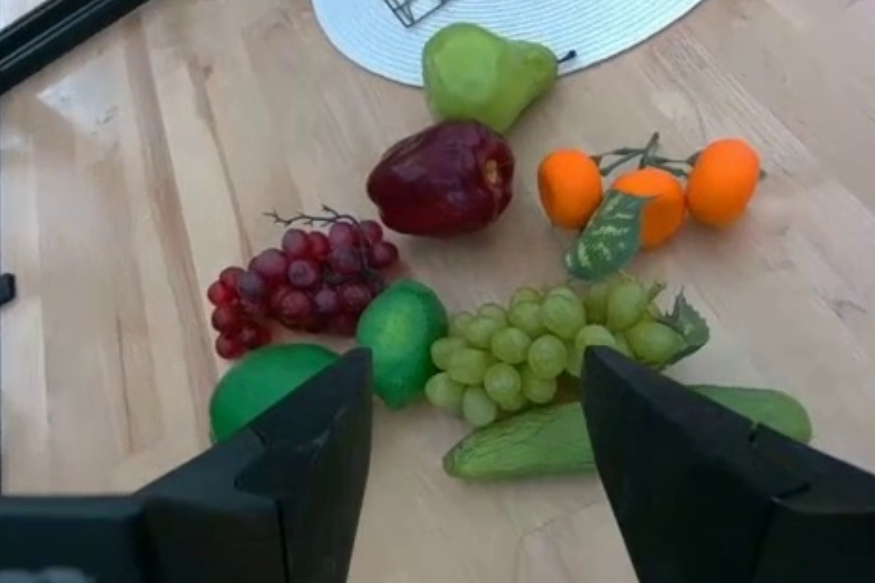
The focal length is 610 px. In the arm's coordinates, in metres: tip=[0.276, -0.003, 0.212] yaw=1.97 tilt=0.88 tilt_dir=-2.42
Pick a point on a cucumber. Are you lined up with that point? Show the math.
Cucumber: at (528, 436)
Where the gripper would land if lowered vertically: (604, 495)
Gap right in the picture ≈ -0.029 m
Gap up in the picture ≈ 0.024 m
Picture right, in the arm's axes = (cos(yaw), sin(yaw)) = (cos(1.97), sin(1.97)) = (-0.389, 0.921)
Picture up, in the arm's axes = (-sin(yaw), cos(yaw)) = (-0.921, -0.389)
Move = gap right × picture right + gap up × picture up = -0.029 × (-0.389, 0.921) + 0.024 × (-0.921, -0.389) = (-0.011, -0.036) m
New position = tip + move = (0.276, -0.003) + (-0.011, -0.036) = (0.265, -0.039) m
Distance to move = √((-0.011)² + (-0.036)²) = 0.038 m
Lined up (within 0.02 m)? 0.038 ≥ 0.02, so no
